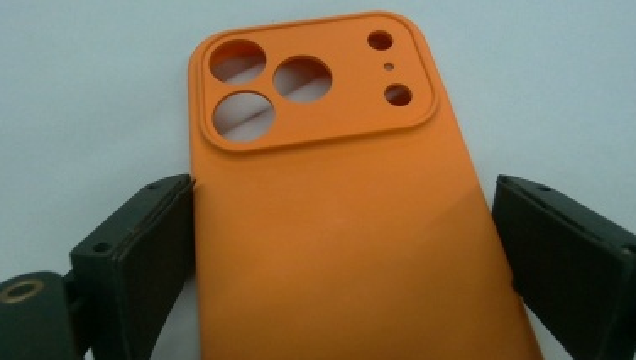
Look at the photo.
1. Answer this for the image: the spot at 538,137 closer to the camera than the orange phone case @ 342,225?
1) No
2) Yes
1
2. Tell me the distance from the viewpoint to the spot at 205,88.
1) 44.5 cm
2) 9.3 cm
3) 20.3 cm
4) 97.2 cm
2
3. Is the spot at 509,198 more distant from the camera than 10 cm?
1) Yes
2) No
2
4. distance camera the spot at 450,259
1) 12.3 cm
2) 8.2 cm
2
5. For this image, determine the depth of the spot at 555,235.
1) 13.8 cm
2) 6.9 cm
2
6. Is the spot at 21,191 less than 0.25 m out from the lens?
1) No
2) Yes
2
